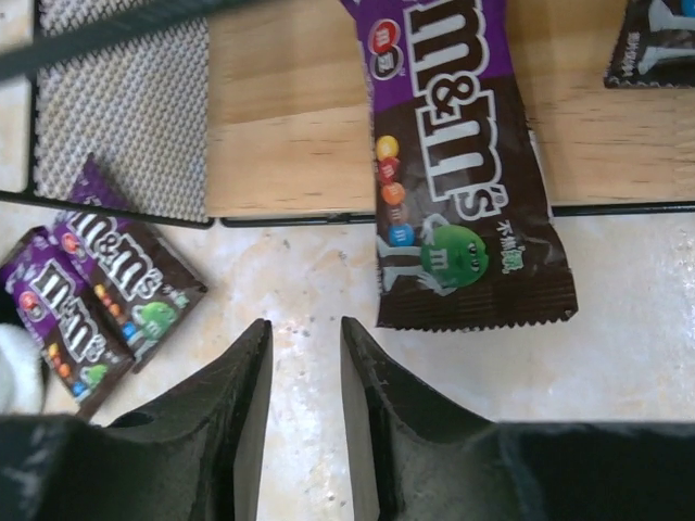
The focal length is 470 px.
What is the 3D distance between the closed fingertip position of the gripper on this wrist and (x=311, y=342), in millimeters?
66

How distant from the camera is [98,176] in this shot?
25.8 centimetres

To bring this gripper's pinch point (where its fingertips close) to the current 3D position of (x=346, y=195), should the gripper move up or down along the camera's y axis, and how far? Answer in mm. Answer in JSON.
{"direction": "up", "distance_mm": 47}

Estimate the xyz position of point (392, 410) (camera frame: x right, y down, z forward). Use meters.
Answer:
(0.007, 0.025, 0.078)

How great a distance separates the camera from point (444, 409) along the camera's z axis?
80 millimetres

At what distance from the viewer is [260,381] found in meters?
0.108

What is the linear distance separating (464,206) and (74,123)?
25.9 cm

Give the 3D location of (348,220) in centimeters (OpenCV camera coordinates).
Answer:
(0.0, -1.7, 20.3)

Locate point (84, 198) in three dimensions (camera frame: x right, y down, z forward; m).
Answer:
(-0.148, -0.035, 0.254)

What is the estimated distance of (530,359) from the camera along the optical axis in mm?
173

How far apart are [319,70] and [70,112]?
0.191 m

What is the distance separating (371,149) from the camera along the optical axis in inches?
6.59

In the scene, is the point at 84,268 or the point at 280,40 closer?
the point at 280,40

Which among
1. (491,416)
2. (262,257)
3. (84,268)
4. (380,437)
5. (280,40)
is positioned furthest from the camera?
(84,268)

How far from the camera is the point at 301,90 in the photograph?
0.197 metres

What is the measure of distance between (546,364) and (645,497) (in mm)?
151

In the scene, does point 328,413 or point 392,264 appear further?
point 328,413

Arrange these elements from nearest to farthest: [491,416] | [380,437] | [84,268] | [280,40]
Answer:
[380,437]
[491,416]
[280,40]
[84,268]

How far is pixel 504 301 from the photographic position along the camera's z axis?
0.150 m

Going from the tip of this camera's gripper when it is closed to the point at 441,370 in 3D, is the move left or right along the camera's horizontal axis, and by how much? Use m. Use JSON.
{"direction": "right", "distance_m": 0.050}

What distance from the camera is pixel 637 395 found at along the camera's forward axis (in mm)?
159

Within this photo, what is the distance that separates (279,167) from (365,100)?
1.81 inches

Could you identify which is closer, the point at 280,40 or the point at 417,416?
the point at 417,416

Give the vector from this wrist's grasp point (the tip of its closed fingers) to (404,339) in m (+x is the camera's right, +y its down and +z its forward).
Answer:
(0.036, 0.011, 0.045)

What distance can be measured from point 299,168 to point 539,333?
0.113 metres

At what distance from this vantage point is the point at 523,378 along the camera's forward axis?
17.4 cm

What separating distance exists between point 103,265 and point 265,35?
144 millimetres
